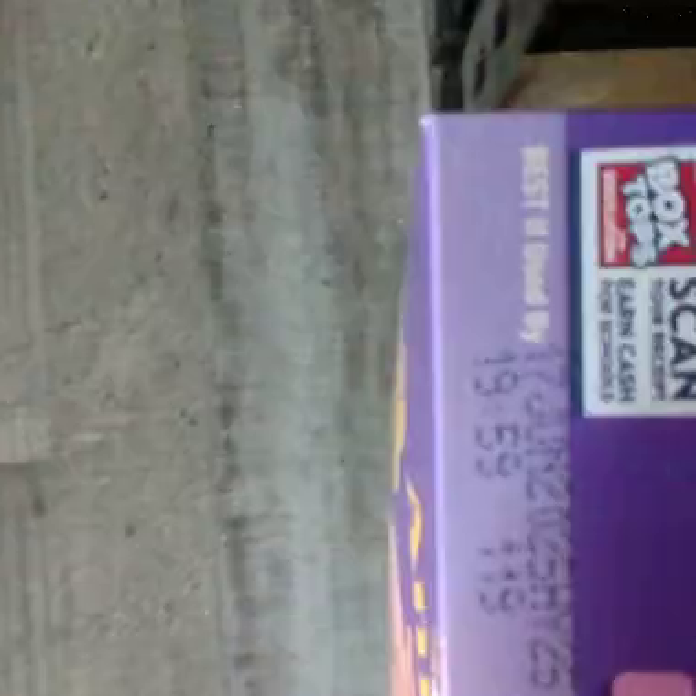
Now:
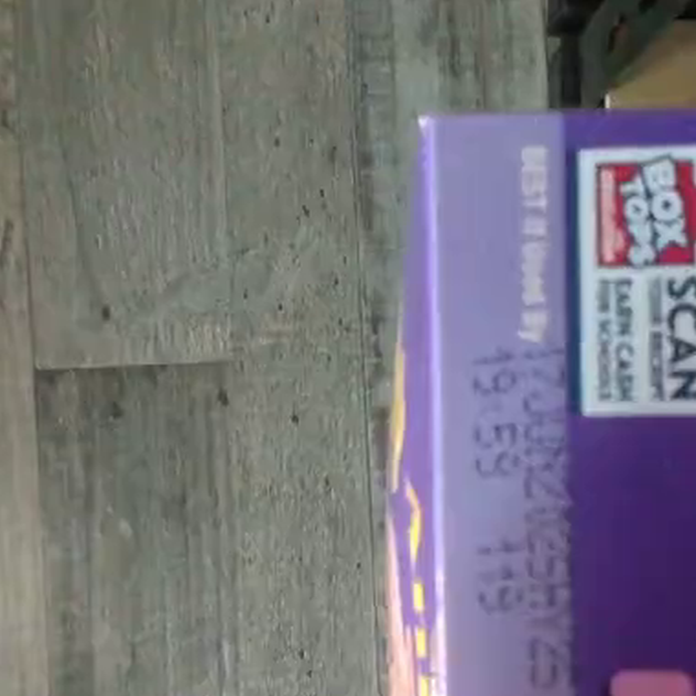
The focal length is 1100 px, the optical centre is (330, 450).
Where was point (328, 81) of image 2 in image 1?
[166, 120]
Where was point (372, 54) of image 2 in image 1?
[220, 88]
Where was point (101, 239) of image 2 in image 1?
out of view
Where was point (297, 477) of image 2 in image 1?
[131, 601]
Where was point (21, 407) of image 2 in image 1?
out of view
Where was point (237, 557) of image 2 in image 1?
out of view
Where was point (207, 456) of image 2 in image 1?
[21, 577]
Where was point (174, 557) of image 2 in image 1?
out of view
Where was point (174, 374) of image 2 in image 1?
out of view
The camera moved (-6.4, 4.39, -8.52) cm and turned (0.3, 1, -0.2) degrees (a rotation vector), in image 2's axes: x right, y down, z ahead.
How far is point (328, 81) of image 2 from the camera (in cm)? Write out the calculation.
Match in image 1: (166, 120)
Lens distortion: small
Corrected for the turn = (166, 120) rotated by (-0.3, -1, 0.2) degrees = (148, 125)
Shift in x = 148 − 328 = -180 px
Pixels from centre = 148 − 330 = -182 px
Depth = (focal length × move right − pixels from centre × move ahead) / shift = (1100 × (-6.4) − (-182) × (-8.52)) / (-180) = (-7040 − 1550.64) / (-180) = -8590.64 / (-180) = 47.7 cm
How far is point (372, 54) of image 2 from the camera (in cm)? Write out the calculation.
Match in image 1: (220, 88)
Lens distortion: small
Corrected for the turn = (220, 88) rotated by (-0.3, -1, 0.2) degrees = (202, 93)
Shift in x = 202 − 372 = -170 px
Pixels from centre = 202 − 330 = -128 px
Depth = (focal length × move right − pixels from centre × move ahead) / shift = (1100 × (-6.4) − (-128) × (-8.52)) / (-170) = (-7040 − 1090.56) / (-170) = -8130.56 / (-170) = 47.8 cm
